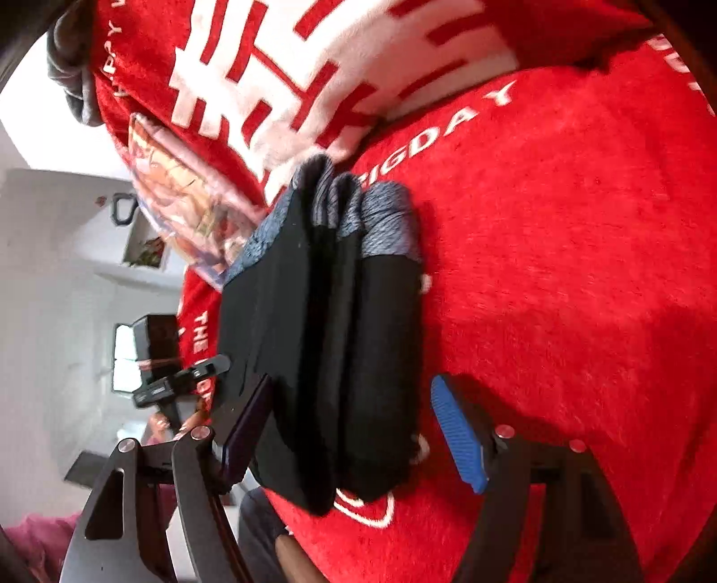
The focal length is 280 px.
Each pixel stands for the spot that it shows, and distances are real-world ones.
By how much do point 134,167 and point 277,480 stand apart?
1.611 ft

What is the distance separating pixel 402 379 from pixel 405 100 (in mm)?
241

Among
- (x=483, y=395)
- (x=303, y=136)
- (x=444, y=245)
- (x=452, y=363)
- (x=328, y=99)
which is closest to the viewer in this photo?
(x=483, y=395)

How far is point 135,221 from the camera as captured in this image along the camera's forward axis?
176.4 centimetres

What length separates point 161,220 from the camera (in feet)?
1.270

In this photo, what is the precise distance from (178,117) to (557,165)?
438 mm

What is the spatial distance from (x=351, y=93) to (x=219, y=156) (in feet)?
0.801

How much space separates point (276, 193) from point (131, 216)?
3.439 feet

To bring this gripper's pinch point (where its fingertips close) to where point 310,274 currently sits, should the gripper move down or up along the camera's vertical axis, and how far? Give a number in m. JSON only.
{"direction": "up", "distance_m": 0.053}

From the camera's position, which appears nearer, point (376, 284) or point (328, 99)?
point (376, 284)

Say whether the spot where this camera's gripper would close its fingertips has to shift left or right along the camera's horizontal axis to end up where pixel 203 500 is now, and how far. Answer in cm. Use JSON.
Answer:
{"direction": "left", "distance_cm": 3.8}

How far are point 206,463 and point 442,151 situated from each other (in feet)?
0.764

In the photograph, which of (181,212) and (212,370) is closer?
(212,370)

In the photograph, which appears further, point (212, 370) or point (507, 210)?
point (212, 370)

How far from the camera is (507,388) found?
11.0 centimetres

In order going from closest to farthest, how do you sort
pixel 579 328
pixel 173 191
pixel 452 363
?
pixel 579 328, pixel 452 363, pixel 173 191

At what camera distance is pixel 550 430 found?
0.288 feet

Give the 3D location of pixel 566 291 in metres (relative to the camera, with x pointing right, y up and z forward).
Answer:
(0.099, 0.007, 0.098)

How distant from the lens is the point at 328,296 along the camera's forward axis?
0.145 meters

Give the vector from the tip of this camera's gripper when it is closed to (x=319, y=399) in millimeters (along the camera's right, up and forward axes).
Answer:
(-16, -10, 2)

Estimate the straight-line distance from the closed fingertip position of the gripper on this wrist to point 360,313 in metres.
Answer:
0.035

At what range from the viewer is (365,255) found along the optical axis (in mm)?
149

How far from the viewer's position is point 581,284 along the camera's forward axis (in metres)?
0.093

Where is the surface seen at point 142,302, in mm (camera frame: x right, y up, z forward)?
(-2828, 55, 2996)

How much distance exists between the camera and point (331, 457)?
12.2 centimetres

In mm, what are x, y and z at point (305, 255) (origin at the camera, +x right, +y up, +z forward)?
(-24, 27, 143)

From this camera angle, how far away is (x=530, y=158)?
0.121 metres
